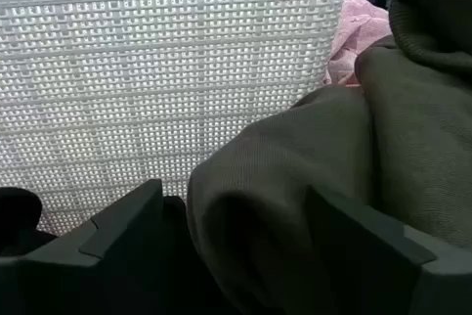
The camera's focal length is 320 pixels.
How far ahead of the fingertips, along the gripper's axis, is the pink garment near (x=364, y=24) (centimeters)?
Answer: Approximately 34.6 cm.
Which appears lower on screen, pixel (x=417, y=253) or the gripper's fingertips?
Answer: In the frame, pixel (x=417, y=253) appears lower than the gripper's fingertips.
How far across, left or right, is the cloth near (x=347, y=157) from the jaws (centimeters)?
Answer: 4.1 cm to the right, more or less.
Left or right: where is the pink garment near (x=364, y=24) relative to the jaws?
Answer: That's right.
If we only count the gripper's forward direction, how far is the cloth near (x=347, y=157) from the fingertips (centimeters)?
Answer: Estimated 1.1 cm.
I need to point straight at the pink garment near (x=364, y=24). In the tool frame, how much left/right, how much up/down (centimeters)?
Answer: The gripper should go 19.8 cm to the right and 5.3 cm up.
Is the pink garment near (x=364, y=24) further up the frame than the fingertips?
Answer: Yes.
